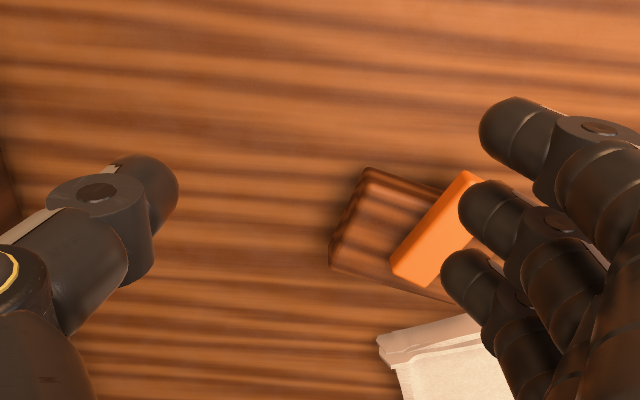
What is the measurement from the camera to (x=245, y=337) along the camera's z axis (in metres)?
0.67

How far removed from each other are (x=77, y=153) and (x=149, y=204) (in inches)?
17.32

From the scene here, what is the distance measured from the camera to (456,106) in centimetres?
48.0

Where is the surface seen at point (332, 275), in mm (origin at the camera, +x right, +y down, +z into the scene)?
(17, 103, 605)

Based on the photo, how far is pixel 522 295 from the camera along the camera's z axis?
150 millimetres

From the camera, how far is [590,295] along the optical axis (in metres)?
0.11

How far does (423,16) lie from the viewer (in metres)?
0.43

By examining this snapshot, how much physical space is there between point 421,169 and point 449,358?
0.30 metres

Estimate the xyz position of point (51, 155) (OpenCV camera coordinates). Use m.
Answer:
(-0.309, -0.051, 0.512)

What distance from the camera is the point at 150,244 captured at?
137 millimetres

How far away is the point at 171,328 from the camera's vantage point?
659 millimetres

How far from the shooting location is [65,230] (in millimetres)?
110

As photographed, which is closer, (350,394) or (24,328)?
(24,328)

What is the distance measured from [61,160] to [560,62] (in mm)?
558

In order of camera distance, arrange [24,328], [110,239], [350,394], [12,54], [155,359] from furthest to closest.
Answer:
1. [350,394]
2. [155,359]
3. [12,54]
4. [110,239]
5. [24,328]

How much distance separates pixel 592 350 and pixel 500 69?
0.45m

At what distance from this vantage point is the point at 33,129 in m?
0.49

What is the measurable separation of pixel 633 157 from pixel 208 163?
1.519 ft

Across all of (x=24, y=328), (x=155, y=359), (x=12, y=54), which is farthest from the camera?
(x=155, y=359)

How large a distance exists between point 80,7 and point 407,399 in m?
0.67

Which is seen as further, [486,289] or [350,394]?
[350,394]

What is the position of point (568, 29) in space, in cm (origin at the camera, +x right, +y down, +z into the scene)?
(24.6, -16.8, 43.9)
